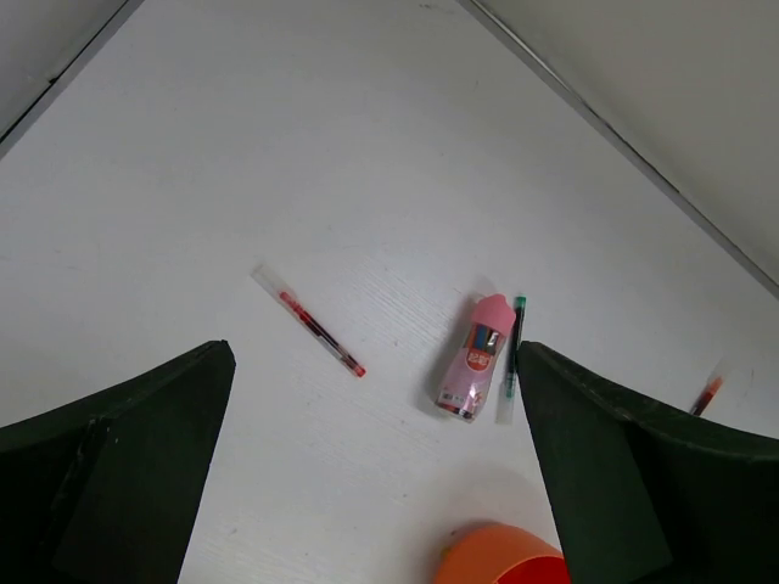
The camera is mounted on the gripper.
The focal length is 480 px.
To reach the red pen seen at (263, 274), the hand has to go left.
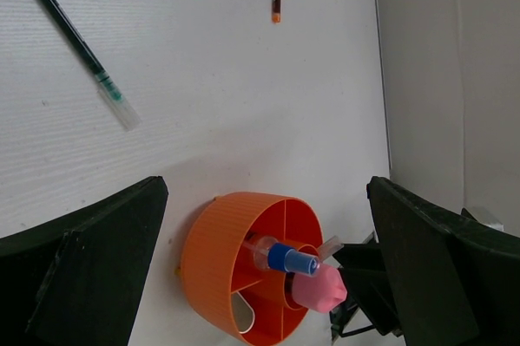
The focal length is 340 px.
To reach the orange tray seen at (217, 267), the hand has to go left.
